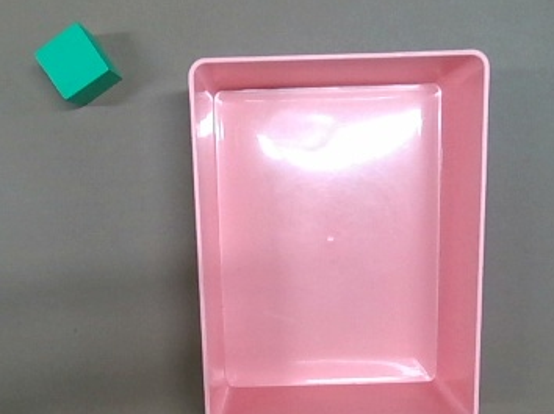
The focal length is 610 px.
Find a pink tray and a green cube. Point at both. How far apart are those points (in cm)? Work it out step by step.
Pink tray: at (341, 164), depth ≈ 59.4 cm
Green cube: at (72, 60), depth ≈ 53.0 cm
Offset across the image ≈ 25.7 cm
Depth offset = 59.4 - 53.0 = 6.4 cm
Distance = √(offset across the image² + depth offset²) = √(25.7² + 6.4²) = 26.5 cm
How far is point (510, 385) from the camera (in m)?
0.634
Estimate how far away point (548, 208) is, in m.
0.600
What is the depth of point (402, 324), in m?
0.624
